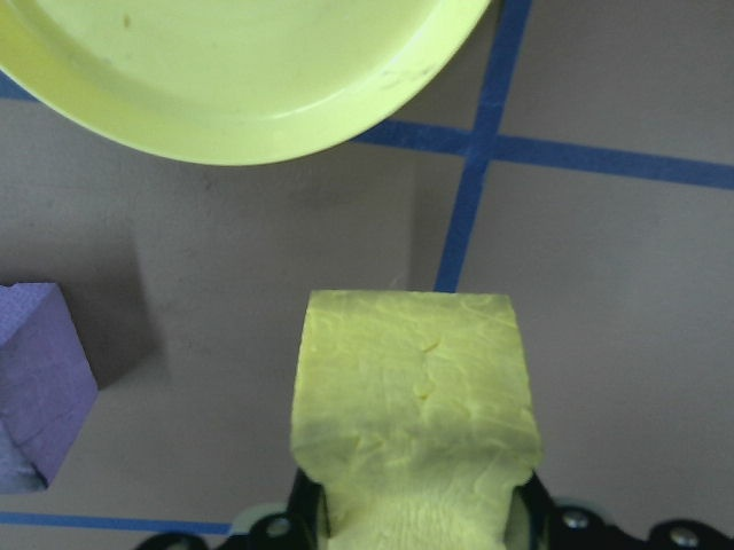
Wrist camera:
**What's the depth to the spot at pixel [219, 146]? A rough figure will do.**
18cm

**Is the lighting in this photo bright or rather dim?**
Rather dim

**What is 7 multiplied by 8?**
56

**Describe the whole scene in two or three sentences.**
A gripper at the bottom edge holds a yellow block above a grey surface marked with lines of blue tape. A yellow-green plate or shallow dish is partly visible at the top left, and a purple block sits at the left edge.

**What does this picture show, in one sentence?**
It shows a close view from above of a gripper holding a yellow block over a grey, blue-taped surface, with a yellow-green dish and a purple block nearby.

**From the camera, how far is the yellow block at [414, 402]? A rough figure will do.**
13cm

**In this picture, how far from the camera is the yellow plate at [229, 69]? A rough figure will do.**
18cm

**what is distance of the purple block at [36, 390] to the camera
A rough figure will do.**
20cm

